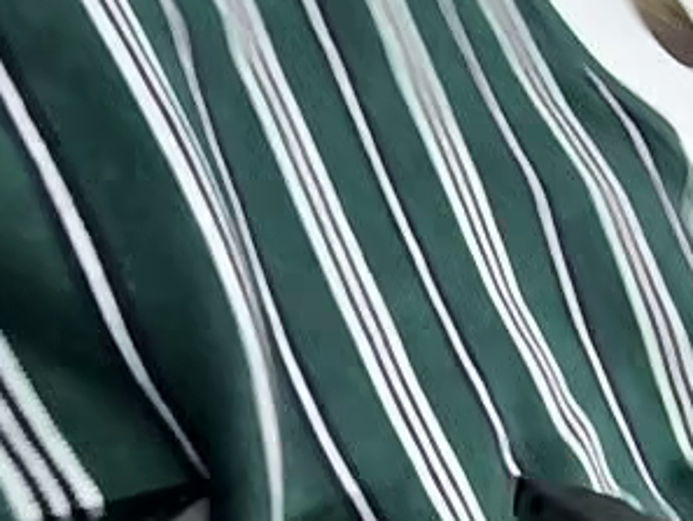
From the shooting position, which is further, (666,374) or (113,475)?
(666,374)

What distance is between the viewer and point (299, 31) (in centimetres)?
17.2

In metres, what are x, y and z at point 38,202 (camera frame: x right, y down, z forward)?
(-0.041, -0.007, 0.103)

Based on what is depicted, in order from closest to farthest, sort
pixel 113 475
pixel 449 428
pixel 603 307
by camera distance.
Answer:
pixel 113 475
pixel 449 428
pixel 603 307

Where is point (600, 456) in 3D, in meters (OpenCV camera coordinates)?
(0.059, 0.044, 0.155)

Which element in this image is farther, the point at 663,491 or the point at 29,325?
the point at 663,491

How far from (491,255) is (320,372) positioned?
6.4cm

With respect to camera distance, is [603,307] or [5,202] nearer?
[5,202]

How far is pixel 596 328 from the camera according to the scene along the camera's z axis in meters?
0.17

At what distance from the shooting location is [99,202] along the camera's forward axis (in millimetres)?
106

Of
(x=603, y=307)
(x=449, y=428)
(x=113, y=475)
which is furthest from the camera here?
(x=603, y=307)

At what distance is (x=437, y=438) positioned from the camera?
12.6cm

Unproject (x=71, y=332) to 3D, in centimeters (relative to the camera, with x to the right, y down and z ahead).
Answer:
(-3.9, 1.0, 10.3)

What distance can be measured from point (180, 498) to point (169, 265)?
0.110 feet

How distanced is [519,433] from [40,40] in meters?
0.11

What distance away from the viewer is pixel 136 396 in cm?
10.2

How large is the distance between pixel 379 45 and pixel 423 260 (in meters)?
0.06

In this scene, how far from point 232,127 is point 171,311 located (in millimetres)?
51

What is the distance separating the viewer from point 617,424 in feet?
0.54

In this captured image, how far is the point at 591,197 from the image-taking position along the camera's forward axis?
0.20 m

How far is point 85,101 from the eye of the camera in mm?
112

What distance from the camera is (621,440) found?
16.1 centimetres

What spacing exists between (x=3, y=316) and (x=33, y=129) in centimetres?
2.6
